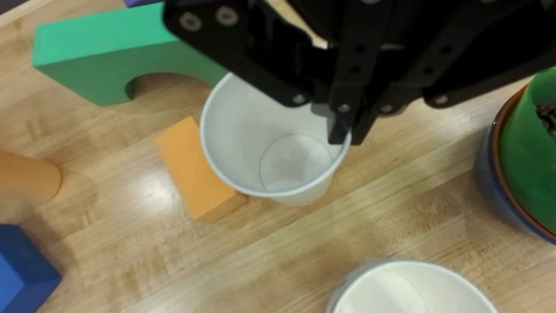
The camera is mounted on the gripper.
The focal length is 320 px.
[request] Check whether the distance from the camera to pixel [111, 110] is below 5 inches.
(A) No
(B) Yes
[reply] A
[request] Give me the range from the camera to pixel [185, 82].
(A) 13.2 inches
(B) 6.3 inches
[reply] A
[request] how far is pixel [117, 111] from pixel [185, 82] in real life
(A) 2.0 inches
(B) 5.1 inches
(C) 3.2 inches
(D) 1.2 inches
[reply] C
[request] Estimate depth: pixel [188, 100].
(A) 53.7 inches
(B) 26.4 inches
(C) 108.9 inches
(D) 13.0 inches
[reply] D
